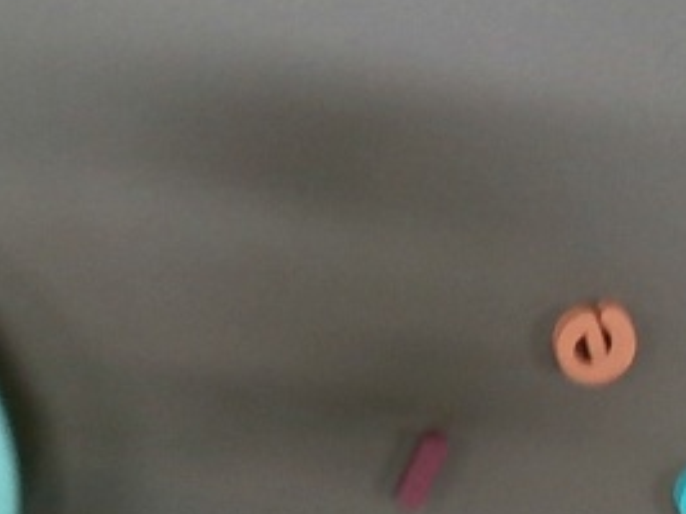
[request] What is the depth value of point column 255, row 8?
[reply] 0.294 metres.
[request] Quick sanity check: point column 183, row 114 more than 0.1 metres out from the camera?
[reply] Yes.
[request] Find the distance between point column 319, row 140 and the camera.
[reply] 0.304 metres.
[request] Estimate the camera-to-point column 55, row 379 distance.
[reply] 0.329 metres.
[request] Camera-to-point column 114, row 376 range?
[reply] 0.328 metres.
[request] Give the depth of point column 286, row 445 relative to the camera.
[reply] 0.334 metres.
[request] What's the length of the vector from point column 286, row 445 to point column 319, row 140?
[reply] 0.104 metres.
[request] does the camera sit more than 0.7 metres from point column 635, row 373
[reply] No.
